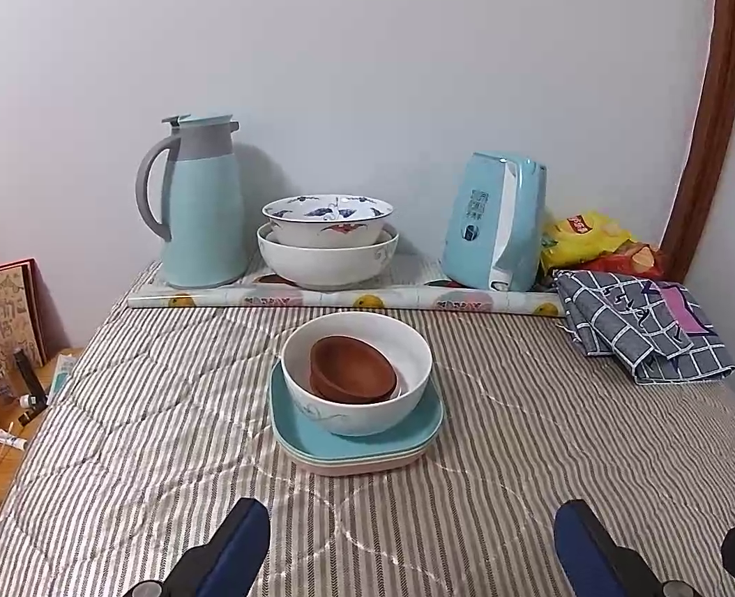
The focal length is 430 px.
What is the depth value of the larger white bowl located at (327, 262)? 0.519m
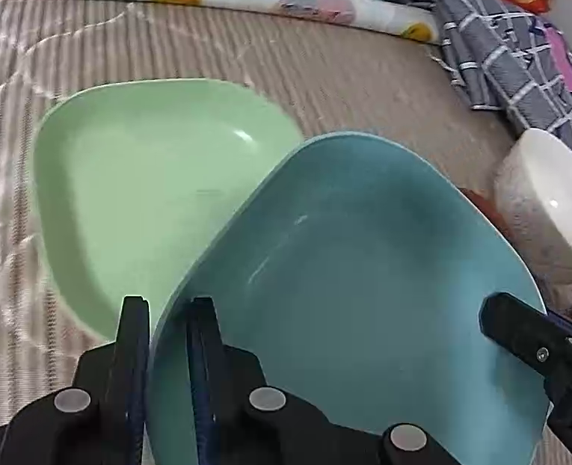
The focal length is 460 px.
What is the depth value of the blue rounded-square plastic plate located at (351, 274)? 0.161m
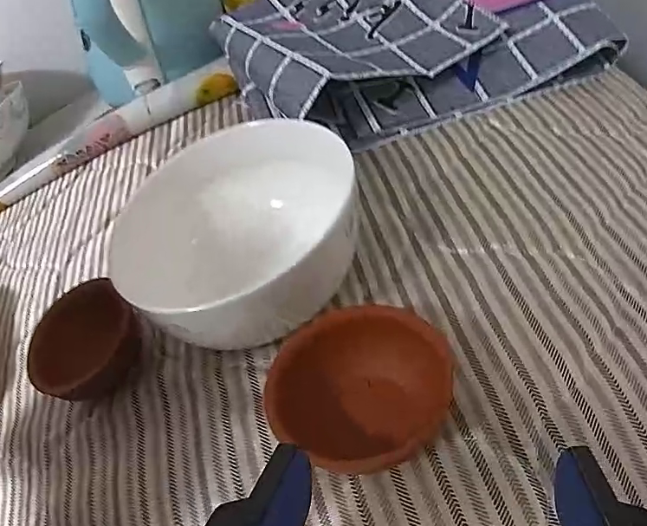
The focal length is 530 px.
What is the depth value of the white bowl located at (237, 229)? 0.279m
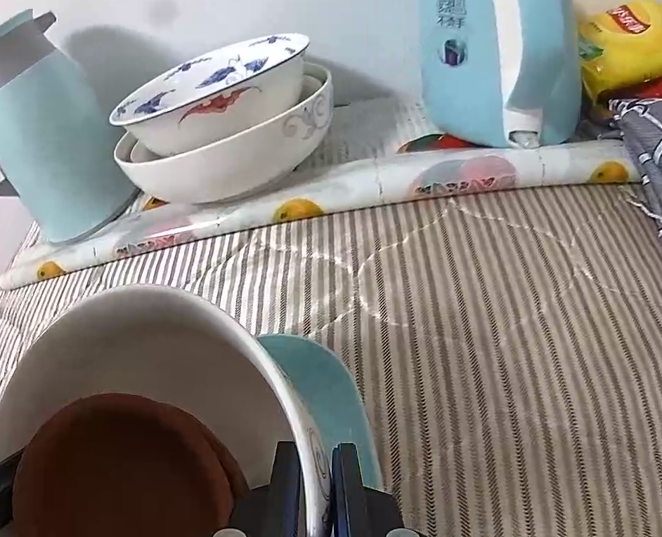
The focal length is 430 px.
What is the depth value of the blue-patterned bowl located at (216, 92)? 0.268m
